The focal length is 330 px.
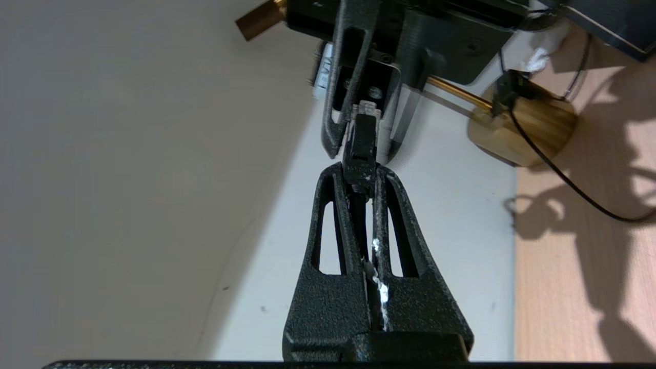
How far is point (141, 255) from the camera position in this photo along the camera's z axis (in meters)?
0.35

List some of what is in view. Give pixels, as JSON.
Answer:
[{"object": "black ethernet cable", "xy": [357, 216]}]

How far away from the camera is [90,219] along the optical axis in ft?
1.13

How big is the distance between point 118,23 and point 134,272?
33.0cm

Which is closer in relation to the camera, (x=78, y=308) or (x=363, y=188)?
(x=363, y=188)

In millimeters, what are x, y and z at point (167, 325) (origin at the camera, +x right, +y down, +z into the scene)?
(-157, 133, 330)

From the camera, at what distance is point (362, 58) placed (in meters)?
0.13

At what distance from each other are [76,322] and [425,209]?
42.1 centimetres

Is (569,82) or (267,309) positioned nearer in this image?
(267,309)

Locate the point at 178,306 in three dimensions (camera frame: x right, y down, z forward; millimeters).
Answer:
(-151, 118, 338)

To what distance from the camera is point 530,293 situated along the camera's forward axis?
0.46m

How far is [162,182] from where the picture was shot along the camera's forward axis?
38.1cm

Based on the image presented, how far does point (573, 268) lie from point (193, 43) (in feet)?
1.90

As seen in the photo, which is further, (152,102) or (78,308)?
(152,102)

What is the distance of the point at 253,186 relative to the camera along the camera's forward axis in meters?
0.41

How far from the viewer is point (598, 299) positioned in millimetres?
371

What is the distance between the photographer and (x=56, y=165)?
1.159 feet

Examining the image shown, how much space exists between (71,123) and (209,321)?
10.59 inches
